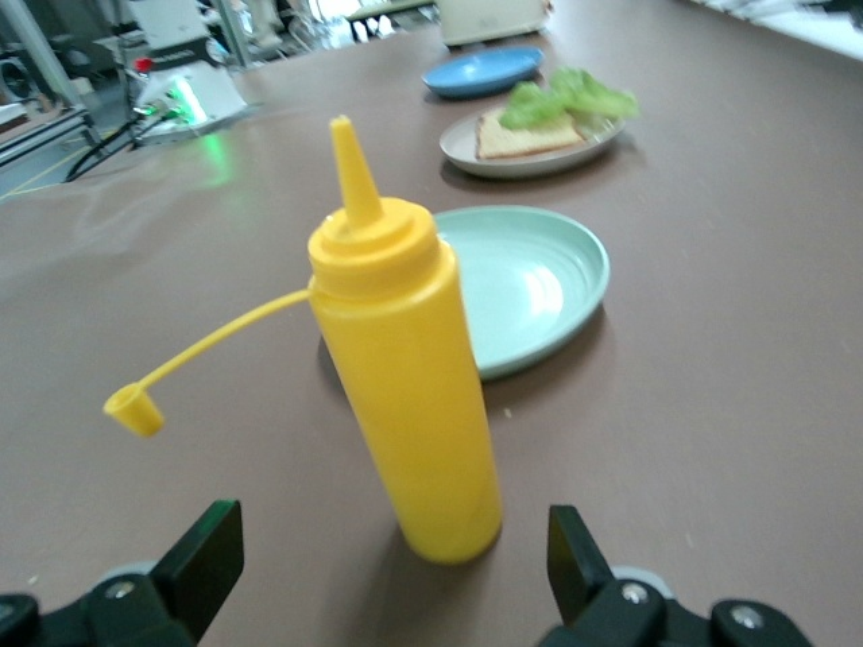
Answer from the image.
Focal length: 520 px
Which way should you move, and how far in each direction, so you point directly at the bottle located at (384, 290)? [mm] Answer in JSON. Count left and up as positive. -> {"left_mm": 3, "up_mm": 72}
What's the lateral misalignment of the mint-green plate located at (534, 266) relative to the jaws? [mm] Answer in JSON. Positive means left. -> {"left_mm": -86}
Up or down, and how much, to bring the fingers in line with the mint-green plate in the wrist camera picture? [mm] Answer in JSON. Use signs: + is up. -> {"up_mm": 77}
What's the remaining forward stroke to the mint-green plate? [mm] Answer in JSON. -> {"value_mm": 231}
